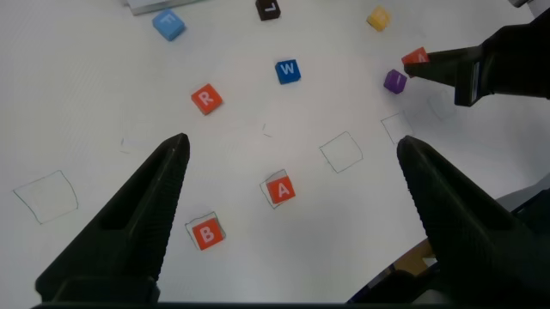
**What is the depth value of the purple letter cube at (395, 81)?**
From the lens, the purple letter cube at (395, 81) is about 456 mm away.

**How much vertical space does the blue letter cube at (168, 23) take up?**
As it sits, the blue letter cube at (168, 23) is 17 mm tall.

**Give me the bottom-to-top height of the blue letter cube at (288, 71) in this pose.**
In this pose, the height of the blue letter cube at (288, 71) is 17 mm.

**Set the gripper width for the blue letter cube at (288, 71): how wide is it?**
A gripper closing on the blue letter cube at (288, 71) needs an opening of about 31 mm.

